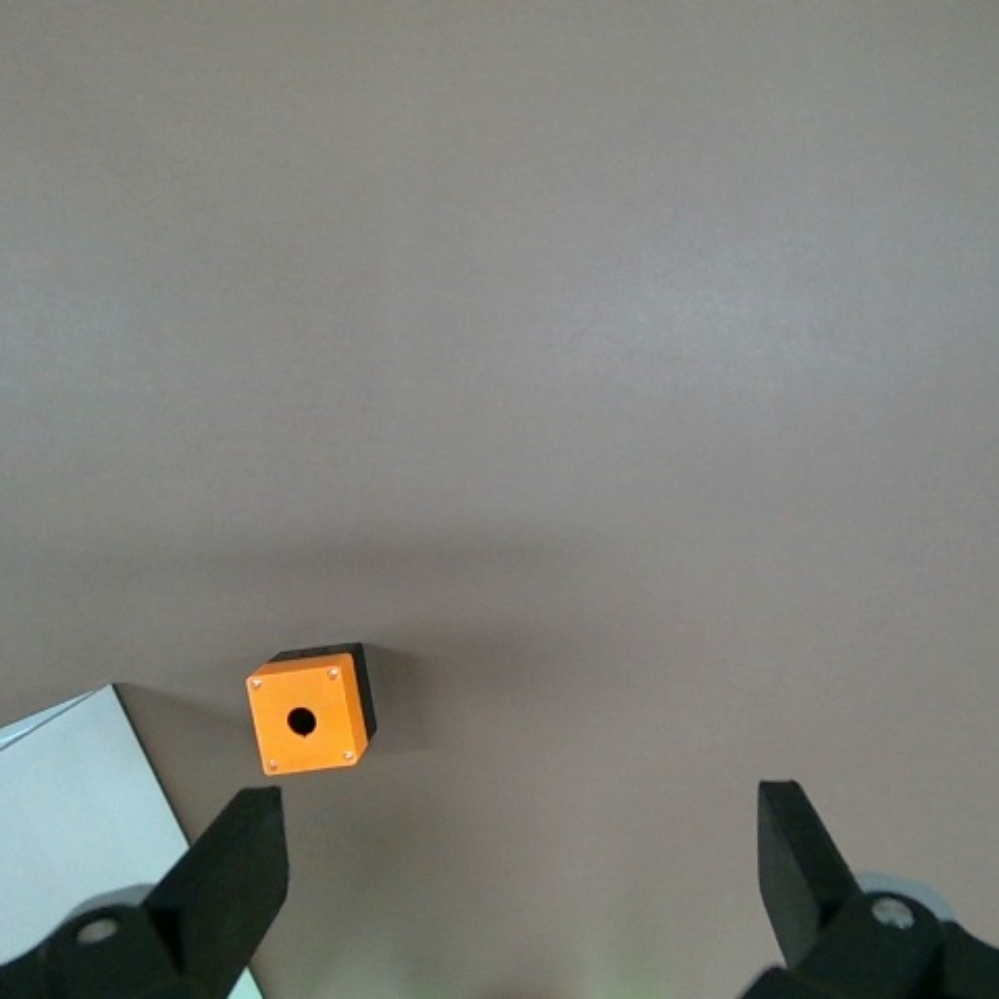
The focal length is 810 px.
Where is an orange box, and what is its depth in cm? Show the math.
Pixel: (313, 712)
Edge pixels: (251, 719), (370, 699)
Apparent size = sqrt((370 - 251)**2 + (719 - 699)**2) = 121 px
Physical size ~ 8.7 cm
Distance from the camera = focal length * physical size / apparent size = 810 * 8.7 / 121 = 58.2 cm
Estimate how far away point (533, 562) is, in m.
0.63
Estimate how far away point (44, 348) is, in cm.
61.9
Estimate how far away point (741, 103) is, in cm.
58.5
